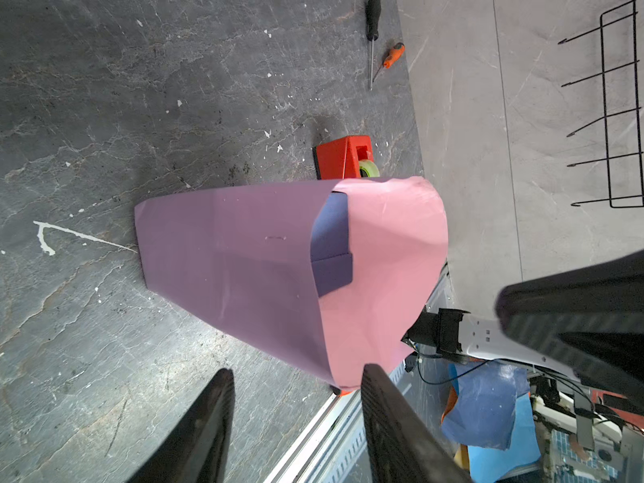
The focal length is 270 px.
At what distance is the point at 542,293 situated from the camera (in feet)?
0.342

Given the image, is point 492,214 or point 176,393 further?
point 492,214

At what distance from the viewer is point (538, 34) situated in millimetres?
583

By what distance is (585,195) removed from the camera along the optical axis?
0.627 meters

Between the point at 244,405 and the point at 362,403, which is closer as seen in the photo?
the point at 362,403

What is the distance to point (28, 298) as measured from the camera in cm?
17.6

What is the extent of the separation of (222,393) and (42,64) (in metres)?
0.264

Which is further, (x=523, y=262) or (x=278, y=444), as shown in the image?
(x=523, y=262)

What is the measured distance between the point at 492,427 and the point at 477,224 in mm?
520

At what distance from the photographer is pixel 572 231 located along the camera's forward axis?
0.662 m

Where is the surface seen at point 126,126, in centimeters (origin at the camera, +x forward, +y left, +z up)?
(22.2, 17.4, 9.6)

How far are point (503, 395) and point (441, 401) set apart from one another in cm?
17.7

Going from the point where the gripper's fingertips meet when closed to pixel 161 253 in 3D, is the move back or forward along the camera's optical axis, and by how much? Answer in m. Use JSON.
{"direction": "forward", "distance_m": 0.097}

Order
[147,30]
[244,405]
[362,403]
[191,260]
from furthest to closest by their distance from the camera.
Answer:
[244,405], [147,30], [191,260], [362,403]

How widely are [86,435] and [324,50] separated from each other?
531 mm

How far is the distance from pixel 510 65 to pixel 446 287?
0.543 meters

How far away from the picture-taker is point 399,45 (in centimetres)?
60.7

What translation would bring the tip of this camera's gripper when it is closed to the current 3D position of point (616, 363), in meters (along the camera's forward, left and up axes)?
(0.006, -0.107, 0.009)

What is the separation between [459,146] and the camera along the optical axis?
73.3 centimetres

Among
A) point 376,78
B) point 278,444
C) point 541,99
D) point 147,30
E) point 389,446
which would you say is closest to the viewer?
point 389,446

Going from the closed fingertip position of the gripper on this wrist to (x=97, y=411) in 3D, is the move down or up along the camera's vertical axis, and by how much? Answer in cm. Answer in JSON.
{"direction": "down", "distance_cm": 8.1}

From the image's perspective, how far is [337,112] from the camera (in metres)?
0.460

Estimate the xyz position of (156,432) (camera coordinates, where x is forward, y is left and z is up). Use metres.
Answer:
(0.240, 0.151, -0.162)

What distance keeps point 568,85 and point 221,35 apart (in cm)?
68.8

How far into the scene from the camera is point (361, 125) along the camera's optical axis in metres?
0.517

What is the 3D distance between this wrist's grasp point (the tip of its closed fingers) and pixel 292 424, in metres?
0.327

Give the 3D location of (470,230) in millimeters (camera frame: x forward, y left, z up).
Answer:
(788, -406, 29)
